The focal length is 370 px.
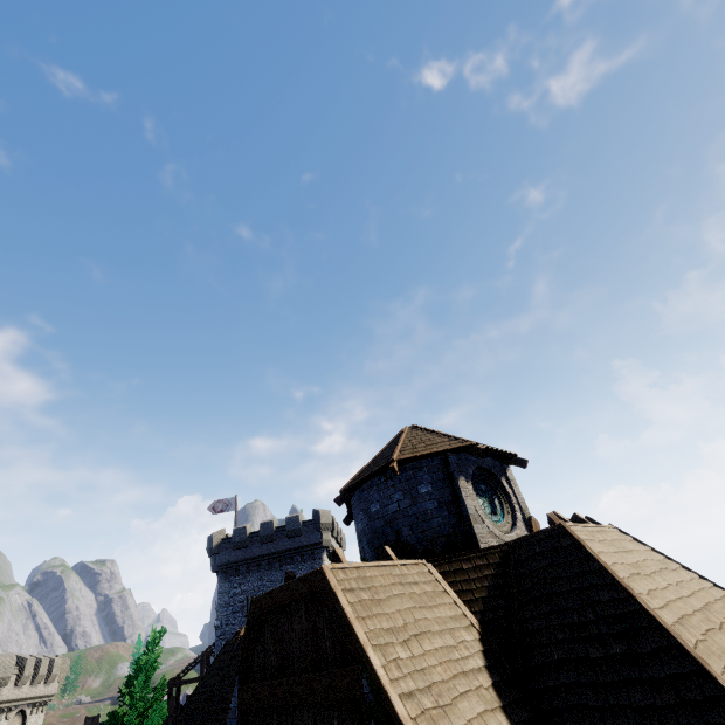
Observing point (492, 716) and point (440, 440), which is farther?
point (440, 440)

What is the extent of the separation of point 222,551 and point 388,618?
32.9 meters

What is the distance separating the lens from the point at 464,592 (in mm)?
8310

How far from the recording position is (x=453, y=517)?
10.0 m

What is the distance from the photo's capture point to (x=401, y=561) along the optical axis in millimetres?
8526

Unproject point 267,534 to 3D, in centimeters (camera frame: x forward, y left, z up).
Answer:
(3382, 881, -1653)

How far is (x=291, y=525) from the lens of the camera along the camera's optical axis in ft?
112

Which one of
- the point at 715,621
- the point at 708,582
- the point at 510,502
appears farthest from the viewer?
the point at 510,502

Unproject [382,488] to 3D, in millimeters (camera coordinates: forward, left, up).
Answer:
(11178, -600, -4012)

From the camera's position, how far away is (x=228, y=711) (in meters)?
8.20

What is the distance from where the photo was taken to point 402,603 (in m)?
7.27

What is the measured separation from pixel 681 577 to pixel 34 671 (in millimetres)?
50035

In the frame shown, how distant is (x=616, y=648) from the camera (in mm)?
5996

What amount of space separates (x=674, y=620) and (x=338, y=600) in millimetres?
5542

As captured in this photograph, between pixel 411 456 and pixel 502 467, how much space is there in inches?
153

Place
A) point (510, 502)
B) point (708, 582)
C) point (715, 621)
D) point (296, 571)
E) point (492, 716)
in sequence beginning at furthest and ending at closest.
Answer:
1. point (296, 571)
2. point (510, 502)
3. point (708, 582)
4. point (715, 621)
5. point (492, 716)

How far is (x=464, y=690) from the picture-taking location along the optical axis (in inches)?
236

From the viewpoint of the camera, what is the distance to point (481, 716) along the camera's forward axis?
18.8ft

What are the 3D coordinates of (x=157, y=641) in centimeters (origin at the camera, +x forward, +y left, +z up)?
(1466, 831, -1155)

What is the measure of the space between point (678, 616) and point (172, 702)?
131 ft

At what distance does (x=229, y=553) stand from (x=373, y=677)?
33.4m

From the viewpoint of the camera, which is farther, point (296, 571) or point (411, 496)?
point (296, 571)

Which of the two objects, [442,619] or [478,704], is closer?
[478,704]
